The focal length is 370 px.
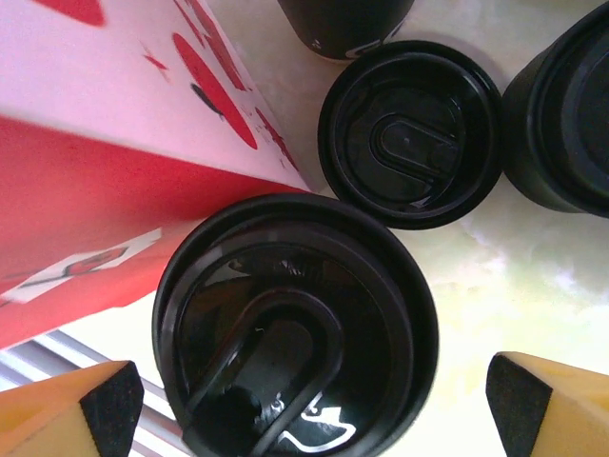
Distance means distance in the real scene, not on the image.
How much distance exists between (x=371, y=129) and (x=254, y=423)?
0.15 metres

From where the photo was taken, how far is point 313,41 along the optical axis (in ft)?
0.60

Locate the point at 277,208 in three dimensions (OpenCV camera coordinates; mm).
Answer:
(-9, -6, 109)

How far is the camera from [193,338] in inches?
4.24

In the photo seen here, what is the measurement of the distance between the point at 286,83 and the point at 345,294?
0.518 ft

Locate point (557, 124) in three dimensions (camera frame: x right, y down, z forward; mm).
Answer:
(97, -41, 143)

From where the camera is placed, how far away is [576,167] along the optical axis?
143mm

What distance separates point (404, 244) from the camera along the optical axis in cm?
21.4

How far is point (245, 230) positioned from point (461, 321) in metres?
0.16

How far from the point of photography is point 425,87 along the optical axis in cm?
18.8

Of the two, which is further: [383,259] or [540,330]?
[540,330]

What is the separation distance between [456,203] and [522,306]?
0.08 meters

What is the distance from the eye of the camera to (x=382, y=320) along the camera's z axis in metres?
0.10

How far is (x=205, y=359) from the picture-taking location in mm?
107

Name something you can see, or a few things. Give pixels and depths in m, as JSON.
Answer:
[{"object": "cup", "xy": [295, 324], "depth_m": 0.098}]

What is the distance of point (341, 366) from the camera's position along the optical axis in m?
0.10

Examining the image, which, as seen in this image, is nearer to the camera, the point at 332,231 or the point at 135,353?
the point at 332,231

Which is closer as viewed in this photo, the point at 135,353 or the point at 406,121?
the point at 406,121
